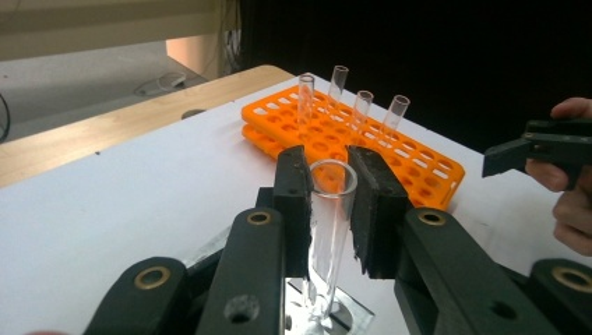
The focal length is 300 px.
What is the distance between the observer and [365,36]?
111.5cm

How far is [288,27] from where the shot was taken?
1327 mm

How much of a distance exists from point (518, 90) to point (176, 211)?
0.974 metres

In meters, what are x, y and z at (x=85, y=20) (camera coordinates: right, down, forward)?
(-0.858, -0.603, 1.228)

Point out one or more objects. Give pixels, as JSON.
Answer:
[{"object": "clear test tube", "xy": [328, 231]}]

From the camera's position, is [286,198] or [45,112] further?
[45,112]

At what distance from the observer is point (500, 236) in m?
0.332

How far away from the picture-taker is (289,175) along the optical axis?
0.290 feet

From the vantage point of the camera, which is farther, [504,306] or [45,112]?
[45,112]

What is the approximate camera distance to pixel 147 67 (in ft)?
6.384

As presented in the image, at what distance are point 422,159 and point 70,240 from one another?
13.59 inches

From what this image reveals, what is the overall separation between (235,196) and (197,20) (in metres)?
1.556

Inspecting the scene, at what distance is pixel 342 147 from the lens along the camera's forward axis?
330 millimetres

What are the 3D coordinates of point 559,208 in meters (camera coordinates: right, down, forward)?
(0.228, 0.035, 0.260)

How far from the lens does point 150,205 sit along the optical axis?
288 millimetres

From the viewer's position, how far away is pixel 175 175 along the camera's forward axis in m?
0.324

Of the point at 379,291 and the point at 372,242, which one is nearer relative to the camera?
the point at 372,242

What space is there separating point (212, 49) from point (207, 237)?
5.516ft
